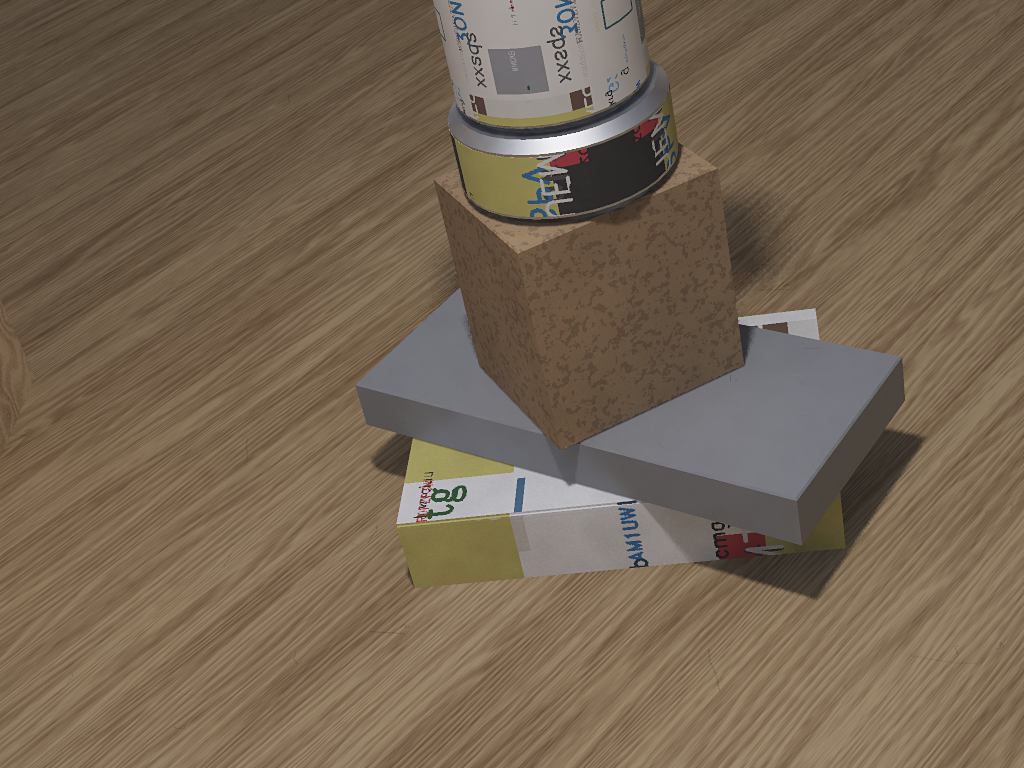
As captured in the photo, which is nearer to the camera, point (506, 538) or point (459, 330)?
point (506, 538)

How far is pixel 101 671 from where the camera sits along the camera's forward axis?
27.28 inches

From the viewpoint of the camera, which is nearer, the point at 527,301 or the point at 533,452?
the point at 527,301

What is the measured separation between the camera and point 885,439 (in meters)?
0.718

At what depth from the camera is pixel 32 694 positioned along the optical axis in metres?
0.689

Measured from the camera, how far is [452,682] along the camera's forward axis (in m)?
0.649

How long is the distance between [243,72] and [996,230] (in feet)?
1.876

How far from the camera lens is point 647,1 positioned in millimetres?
1145

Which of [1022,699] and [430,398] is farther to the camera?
[430,398]

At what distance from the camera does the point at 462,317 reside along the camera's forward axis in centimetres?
75.2

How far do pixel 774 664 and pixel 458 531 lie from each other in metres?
0.139

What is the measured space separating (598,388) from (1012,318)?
234 millimetres

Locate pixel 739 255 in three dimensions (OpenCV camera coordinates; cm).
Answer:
(11.8, -6.7, 86.0)

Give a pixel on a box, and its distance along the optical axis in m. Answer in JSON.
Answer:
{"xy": [678, 450], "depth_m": 0.645}

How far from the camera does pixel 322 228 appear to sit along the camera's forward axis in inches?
38.14

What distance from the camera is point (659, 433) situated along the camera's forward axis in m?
0.656

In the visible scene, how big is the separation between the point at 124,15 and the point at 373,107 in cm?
33.2

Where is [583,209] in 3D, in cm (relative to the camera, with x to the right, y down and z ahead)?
(2.6, -6.4, 60.9)
